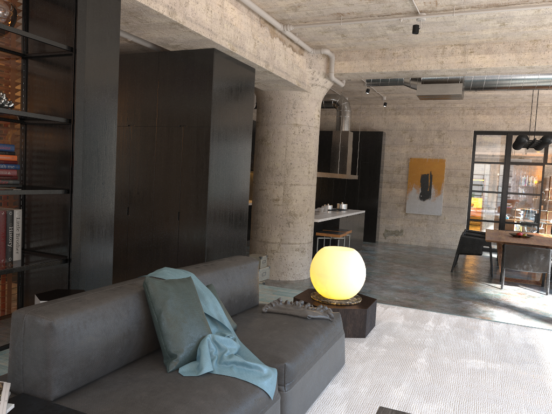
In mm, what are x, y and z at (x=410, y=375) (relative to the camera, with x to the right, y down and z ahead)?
(858, 1074, 3048)

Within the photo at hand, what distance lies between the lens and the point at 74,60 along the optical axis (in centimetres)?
344

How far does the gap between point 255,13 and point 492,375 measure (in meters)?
4.56

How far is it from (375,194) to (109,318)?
11554mm

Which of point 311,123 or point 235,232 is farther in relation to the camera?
point 311,123

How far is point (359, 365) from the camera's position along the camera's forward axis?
10.4 ft

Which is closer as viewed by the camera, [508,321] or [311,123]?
[508,321]

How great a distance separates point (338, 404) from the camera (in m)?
2.60

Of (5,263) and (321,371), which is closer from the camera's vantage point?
(321,371)

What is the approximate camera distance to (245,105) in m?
5.89

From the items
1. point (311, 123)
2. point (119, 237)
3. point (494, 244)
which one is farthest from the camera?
point (494, 244)

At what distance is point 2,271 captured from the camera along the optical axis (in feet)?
10.1

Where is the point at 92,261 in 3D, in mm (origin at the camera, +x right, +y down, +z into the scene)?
(-1420, 420, 3709)

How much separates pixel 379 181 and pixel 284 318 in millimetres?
10551

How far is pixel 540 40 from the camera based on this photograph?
20.7 ft

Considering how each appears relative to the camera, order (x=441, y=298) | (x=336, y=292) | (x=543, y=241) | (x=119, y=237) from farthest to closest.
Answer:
(x=543, y=241), (x=441, y=298), (x=119, y=237), (x=336, y=292)

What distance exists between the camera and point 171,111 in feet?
17.8

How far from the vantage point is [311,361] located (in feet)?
8.30

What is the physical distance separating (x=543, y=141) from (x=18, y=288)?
823 centimetres

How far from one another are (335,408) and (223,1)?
13.6 feet

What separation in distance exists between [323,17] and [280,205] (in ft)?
9.68

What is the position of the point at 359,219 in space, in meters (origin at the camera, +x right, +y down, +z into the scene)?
(1.94, 0.30, 11.13)

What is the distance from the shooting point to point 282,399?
7.34 feet
